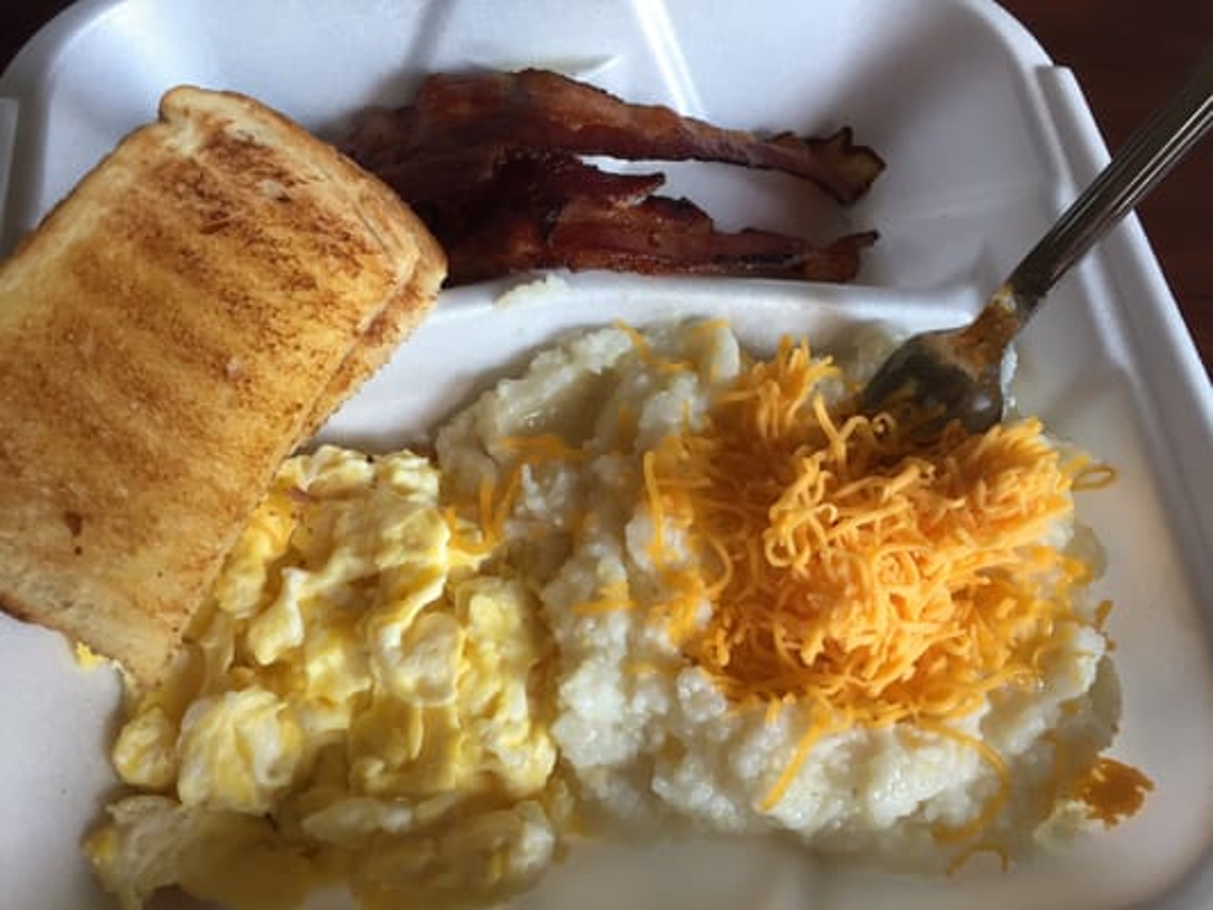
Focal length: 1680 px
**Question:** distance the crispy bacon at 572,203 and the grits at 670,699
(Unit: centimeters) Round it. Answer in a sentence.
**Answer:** Taking depth into account, the crispy bacon at 572,203 and the grits at 670,699 are 11 centimeters apart.

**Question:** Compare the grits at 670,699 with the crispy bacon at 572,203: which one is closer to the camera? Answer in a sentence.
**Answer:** Of the grits at 670,699 and the crispy bacon at 572,203, the shallower in depth is the grits.

